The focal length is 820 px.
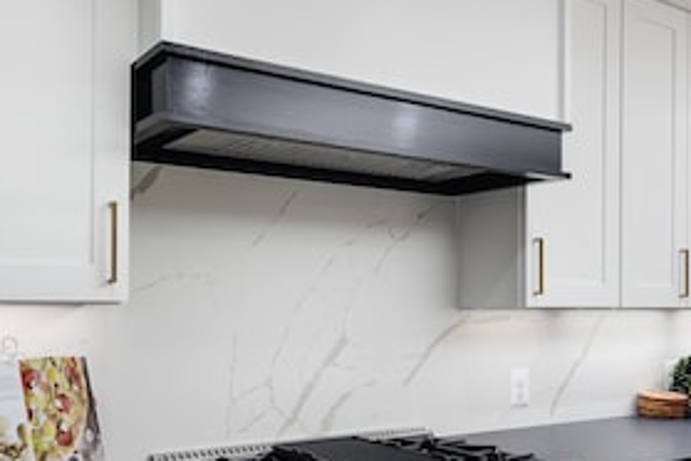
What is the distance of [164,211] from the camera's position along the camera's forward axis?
6.92 ft

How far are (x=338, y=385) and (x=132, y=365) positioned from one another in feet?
2.08

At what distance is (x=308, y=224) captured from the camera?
7.78ft

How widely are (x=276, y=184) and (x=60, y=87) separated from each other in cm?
74

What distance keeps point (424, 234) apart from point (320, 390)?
24.1 inches

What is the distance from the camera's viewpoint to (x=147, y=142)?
6.29ft

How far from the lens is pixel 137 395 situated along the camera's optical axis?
204 cm

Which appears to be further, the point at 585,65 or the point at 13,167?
the point at 585,65

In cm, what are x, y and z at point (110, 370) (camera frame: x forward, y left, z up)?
(201, 59, -35)

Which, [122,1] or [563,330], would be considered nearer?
[122,1]

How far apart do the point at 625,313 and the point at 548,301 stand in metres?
0.81

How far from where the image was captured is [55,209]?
167 centimetres

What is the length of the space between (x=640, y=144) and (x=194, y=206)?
1542mm

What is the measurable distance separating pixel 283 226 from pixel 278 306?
0.22 m

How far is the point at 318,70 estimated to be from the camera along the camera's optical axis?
75.5 inches

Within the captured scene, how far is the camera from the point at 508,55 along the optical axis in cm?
228

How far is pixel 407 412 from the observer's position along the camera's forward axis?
2.53 meters

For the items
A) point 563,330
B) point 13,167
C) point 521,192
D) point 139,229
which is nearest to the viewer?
point 13,167

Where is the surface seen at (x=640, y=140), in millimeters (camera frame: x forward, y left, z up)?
(2808, -985, 296)

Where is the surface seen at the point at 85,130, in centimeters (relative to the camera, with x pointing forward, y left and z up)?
(172, 54, 20)

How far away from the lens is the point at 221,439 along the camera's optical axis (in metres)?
2.16

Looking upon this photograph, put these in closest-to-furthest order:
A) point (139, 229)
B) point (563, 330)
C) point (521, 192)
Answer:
point (139, 229) → point (521, 192) → point (563, 330)

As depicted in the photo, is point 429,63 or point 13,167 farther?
point 429,63
